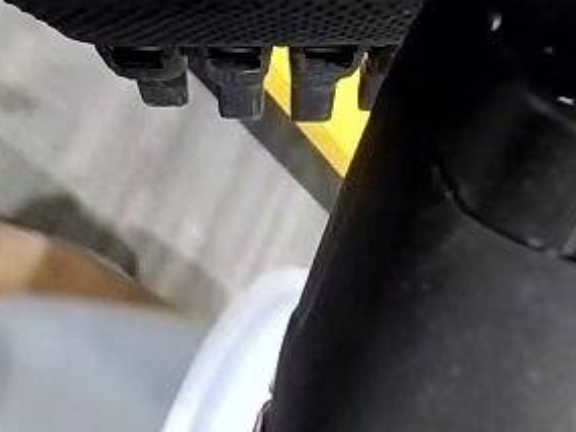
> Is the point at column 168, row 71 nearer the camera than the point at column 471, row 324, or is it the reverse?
point at column 471, row 324
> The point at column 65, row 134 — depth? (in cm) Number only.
71.1
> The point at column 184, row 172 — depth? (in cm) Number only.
85.3
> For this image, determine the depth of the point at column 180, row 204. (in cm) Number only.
85.6
